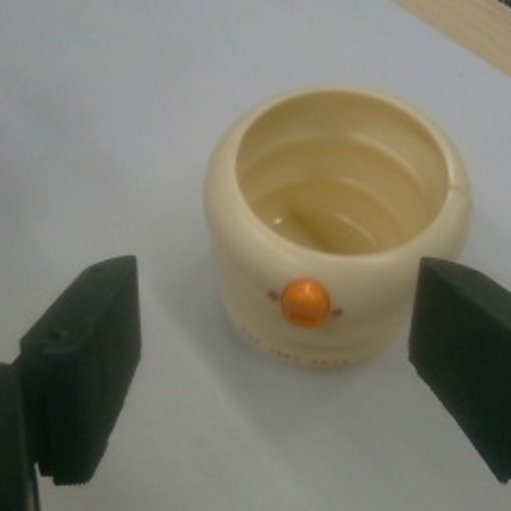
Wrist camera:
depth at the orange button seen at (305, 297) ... 16cm
